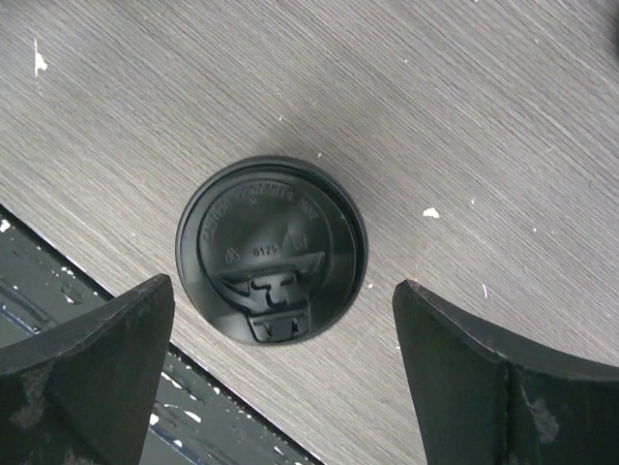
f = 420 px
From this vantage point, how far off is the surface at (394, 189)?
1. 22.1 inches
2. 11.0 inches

2. 11.0 inches

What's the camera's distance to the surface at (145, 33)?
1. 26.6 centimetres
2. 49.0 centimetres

1. 26.6 centimetres

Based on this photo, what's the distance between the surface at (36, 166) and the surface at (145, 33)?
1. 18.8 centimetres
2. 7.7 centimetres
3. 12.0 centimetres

3. 12.0 centimetres

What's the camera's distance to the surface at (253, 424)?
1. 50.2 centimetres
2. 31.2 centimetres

2. 31.2 centimetres

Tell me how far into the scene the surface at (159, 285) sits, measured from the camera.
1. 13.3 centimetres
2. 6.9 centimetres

1. 13.3 centimetres

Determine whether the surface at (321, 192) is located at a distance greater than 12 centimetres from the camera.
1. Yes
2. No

1. Yes

